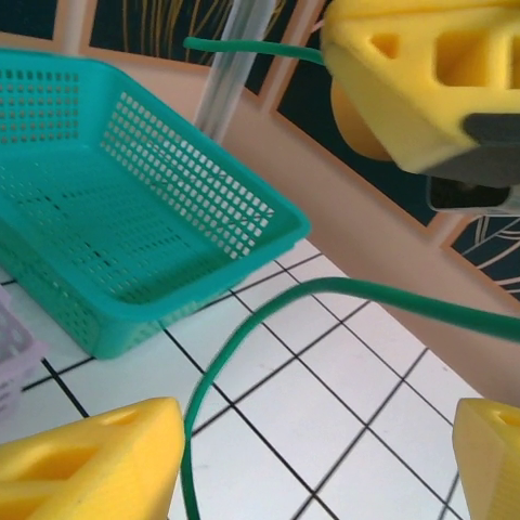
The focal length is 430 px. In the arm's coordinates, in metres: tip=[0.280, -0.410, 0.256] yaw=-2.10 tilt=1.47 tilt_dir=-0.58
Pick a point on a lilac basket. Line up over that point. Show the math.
Lilac basket: pixel (2, 365)
Going straight down, the gripper lands: below the picture
Offset right in the picture ≈ -0.110 m
Offset up in the picture ≈ 0.101 m
Picture right, in the arm's axes = (cos(yaw), sin(yaw)) = (cos(-2.10), sin(-2.10)) = (-0.505, -0.863)
Picture up, in the arm's axes = (-sin(yaw), cos(yaw)) = (0.863, -0.505)
Move = offset right × picture right + offset up × picture up = -0.110 × (-0.505, -0.863) + 0.101 × (0.863, -0.505) = (0.143, 0.044) m
Goal = tip + move = (0.280, -0.410) + (0.143, 0.044) = (0.423, -0.366) m
Length of the move = √(0.143² + 0.044²) = 0.150 m
Lined up before the move (within 0.02 m)? 0.150 ≥ 0.02, so no
